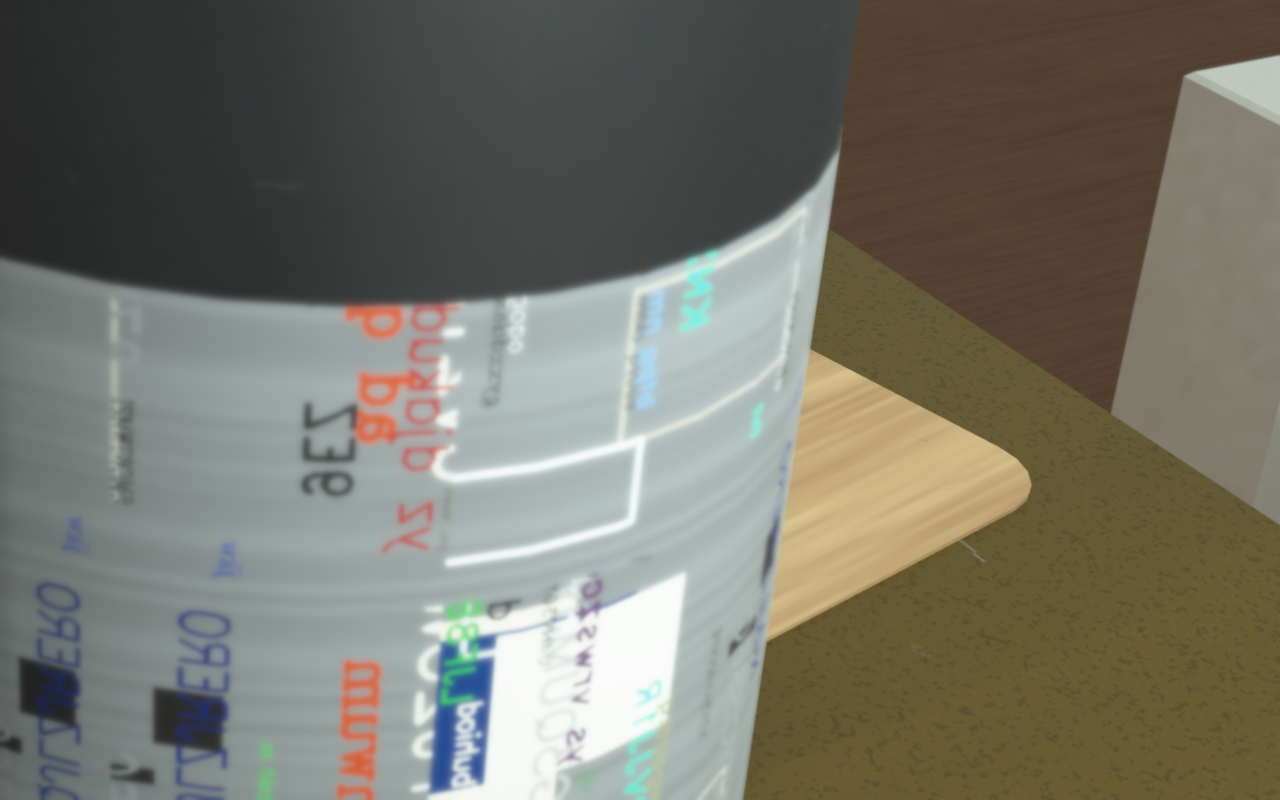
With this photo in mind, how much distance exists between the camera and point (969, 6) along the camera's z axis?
2.69 meters

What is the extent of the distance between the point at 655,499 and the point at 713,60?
1.40 inches

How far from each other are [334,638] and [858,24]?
2.47 m

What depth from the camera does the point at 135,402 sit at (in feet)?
0.58

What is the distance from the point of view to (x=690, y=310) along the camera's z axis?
0.19m

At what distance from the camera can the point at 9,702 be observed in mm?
193

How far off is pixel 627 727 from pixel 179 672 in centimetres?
3.7

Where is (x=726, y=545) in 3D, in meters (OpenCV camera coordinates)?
(0.007, 0.012, 0.206)

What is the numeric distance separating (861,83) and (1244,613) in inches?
80.98

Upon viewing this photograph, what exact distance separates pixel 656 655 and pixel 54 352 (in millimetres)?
55

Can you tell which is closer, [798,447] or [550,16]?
[550,16]

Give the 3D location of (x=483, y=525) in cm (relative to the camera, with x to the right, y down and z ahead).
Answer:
(-1.1, 0.9, 18.6)

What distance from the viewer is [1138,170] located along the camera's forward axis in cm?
234.9

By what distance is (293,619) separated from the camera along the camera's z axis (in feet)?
0.61

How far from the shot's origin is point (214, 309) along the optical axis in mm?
173

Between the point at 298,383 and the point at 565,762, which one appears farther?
the point at 565,762

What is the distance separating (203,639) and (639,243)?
43mm

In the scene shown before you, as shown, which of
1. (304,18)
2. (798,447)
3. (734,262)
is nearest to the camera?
(304,18)

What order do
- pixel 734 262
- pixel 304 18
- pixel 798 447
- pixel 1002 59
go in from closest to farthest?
pixel 304 18, pixel 734 262, pixel 798 447, pixel 1002 59

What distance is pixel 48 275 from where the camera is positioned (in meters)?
0.17

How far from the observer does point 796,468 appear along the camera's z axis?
1.540ft

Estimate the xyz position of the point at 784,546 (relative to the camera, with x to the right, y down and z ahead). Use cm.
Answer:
(2.5, 2.5, 44.5)

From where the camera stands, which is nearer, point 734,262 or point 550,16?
point 550,16
